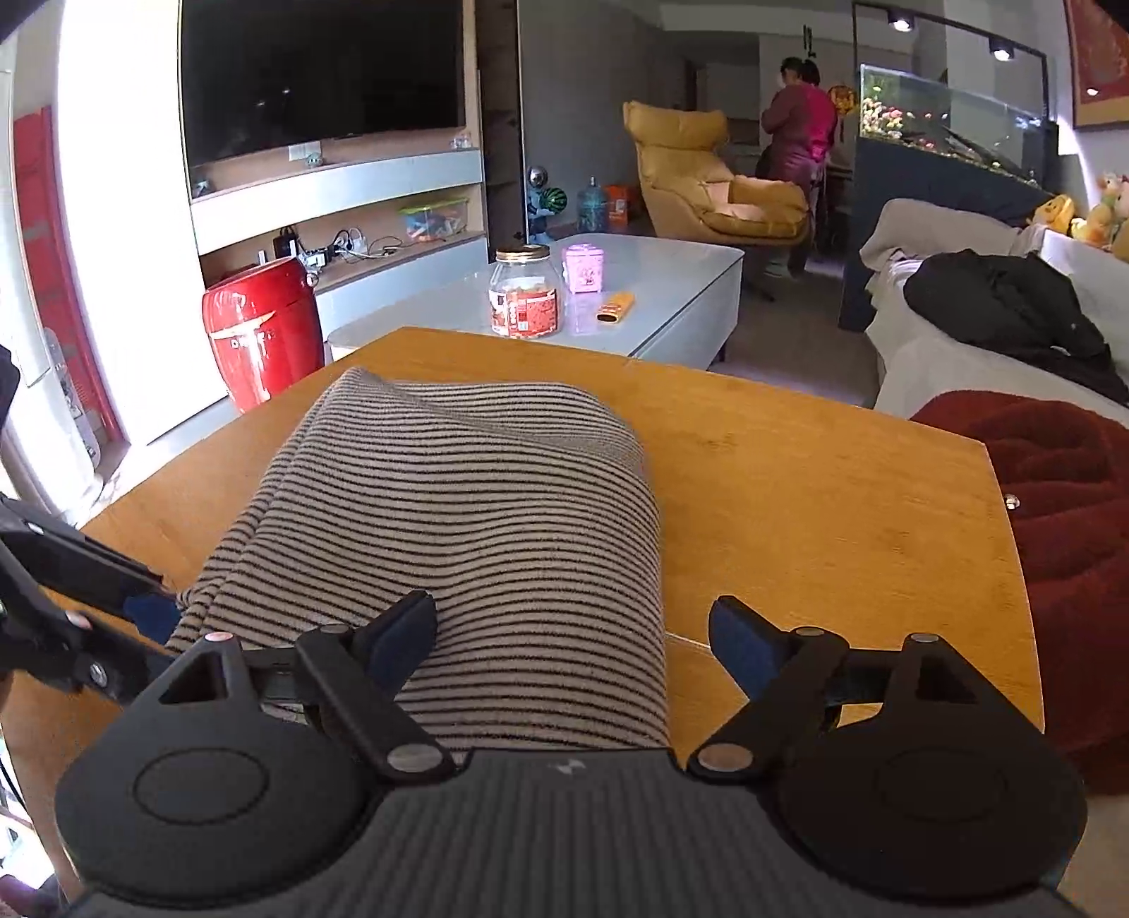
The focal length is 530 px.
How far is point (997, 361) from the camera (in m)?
0.65
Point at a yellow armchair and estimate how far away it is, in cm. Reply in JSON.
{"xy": [691, 193], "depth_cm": 191.3}
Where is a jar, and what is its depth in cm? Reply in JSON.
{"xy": [527, 282], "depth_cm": 74.7}
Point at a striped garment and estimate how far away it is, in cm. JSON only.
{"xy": [566, 562], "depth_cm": 13.8}
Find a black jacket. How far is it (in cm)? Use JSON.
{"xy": [1005, 304], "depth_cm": 68.9}
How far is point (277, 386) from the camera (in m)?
0.92
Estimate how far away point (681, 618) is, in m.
0.21
